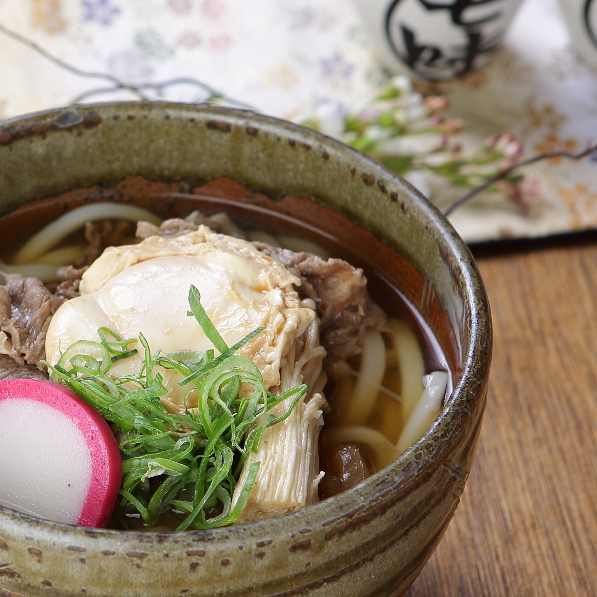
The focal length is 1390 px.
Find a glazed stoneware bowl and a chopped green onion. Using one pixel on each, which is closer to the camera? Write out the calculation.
Glazed stoneware bowl: at (150, 577), depth: about 29.5 cm
Chopped green onion: at (186, 438), depth: about 34.0 cm
Depths: 29.5 < 34.0
Closer: glazed stoneware bowl
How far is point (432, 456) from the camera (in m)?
0.309
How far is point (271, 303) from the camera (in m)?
0.368
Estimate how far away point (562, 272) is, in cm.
48.9
